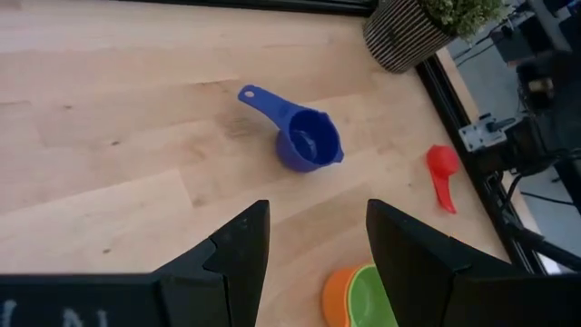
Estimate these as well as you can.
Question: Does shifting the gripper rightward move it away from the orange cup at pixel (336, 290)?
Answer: no

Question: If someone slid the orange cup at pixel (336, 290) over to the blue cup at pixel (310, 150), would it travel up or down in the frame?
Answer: up

